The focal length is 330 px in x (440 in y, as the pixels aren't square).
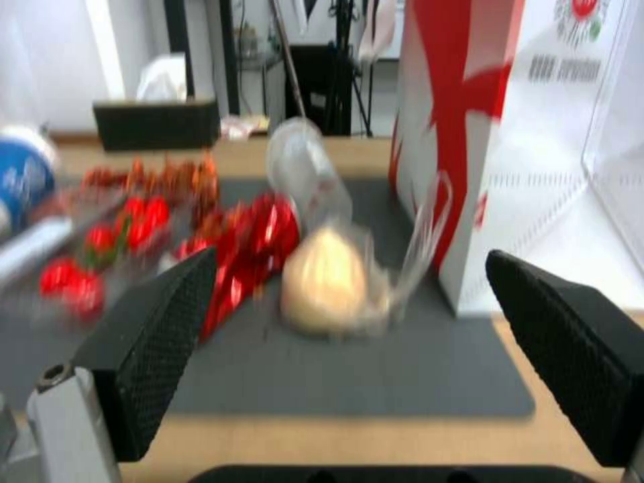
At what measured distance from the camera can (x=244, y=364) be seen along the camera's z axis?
253mm

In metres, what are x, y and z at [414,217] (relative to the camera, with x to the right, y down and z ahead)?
(0.108, -0.024, 0.392)

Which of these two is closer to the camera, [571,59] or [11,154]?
[571,59]

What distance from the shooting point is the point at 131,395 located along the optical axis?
72mm

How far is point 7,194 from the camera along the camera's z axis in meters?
0.41

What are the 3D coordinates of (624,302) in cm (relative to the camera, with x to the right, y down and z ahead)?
(26.6, 3.8, 28.6)

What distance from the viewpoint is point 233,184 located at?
1.822 feet

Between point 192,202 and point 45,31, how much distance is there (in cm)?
56.5

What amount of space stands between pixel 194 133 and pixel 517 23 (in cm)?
64.0

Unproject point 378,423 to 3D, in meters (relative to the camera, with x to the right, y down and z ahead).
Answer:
(0.036, 0.088, 0.213)

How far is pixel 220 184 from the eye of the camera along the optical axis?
1.823 feet

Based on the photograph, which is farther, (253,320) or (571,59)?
(253,320)

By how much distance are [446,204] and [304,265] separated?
0.14 m

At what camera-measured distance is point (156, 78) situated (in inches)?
27.63

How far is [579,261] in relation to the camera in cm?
27.5

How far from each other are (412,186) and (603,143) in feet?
0.61

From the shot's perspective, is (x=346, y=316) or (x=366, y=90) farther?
(x=366, y=90)

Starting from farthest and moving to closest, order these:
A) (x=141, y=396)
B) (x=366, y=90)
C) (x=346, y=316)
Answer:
(x=366, y=90), (x=346, y=316), (x=141, y=396)

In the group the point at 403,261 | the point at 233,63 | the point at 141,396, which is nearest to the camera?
the point at 141,396

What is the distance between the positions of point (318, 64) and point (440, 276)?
249.4 cm

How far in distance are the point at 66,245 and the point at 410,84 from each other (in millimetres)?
421

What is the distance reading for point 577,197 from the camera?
0.26 metres

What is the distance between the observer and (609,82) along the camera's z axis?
22.8 cm
